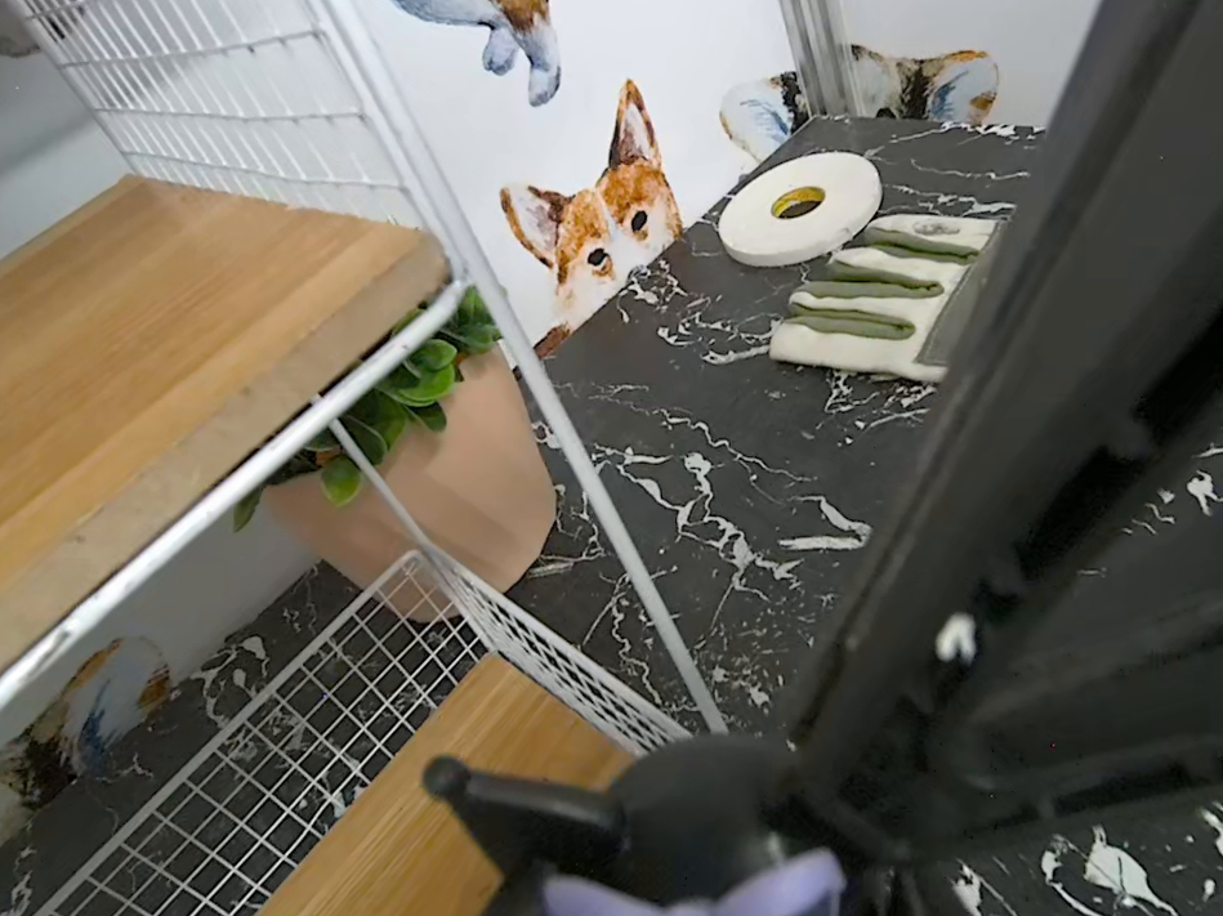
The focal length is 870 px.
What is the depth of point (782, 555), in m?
0.42
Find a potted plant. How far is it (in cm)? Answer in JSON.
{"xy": [442, 424], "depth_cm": 36.8}
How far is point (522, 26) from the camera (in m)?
0.58
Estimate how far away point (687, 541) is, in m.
0.44
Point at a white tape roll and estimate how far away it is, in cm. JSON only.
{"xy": [803, 204], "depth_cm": 64.5}
